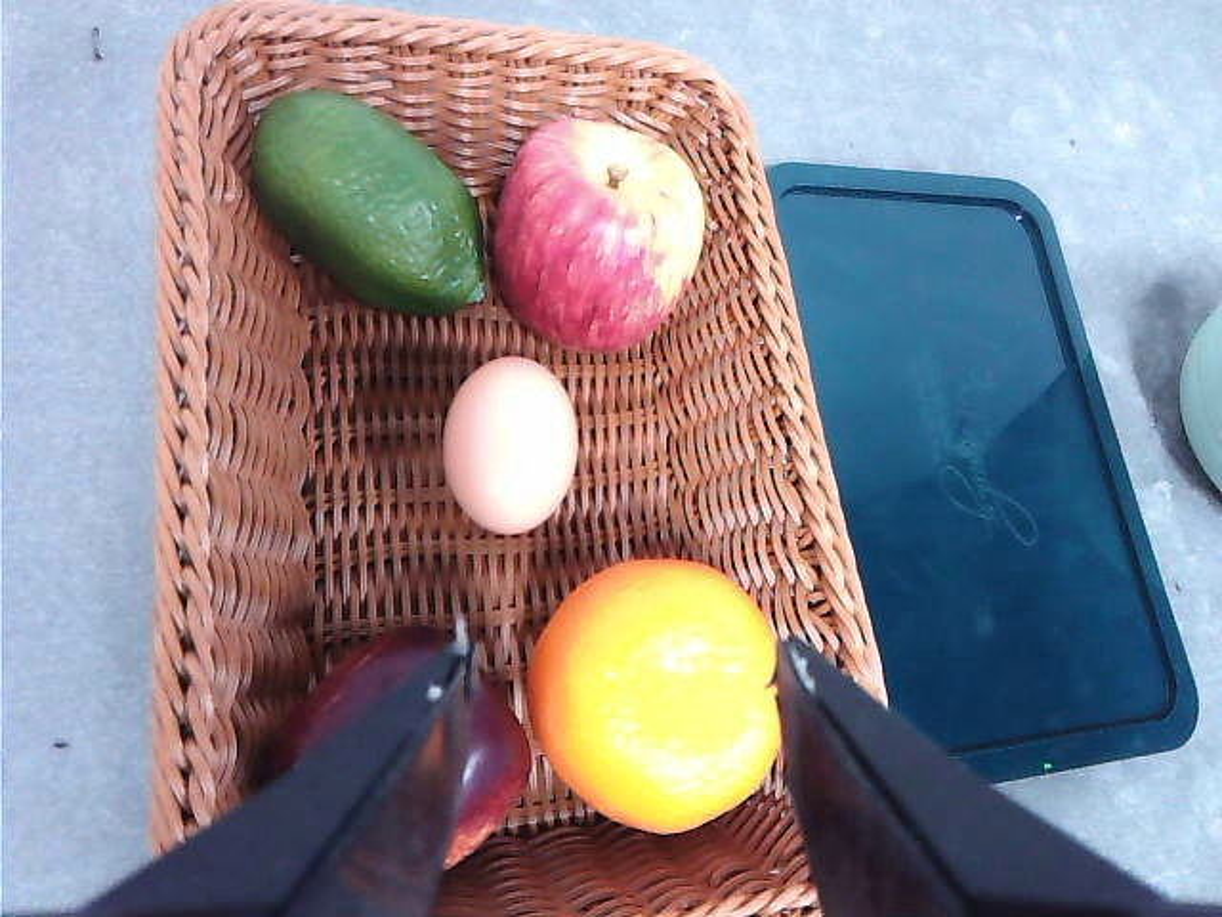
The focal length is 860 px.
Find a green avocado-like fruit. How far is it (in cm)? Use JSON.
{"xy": [369, 205], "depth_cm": 26.9}
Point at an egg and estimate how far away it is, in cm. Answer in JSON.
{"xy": [510, 442], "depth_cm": 27.0}
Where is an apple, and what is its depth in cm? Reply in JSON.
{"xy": [598, 232], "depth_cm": 27.0}
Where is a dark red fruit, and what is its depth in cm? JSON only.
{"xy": [499, 753], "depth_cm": 22.6}
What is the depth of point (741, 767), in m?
0.239
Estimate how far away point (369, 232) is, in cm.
27.1
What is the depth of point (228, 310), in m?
0.254
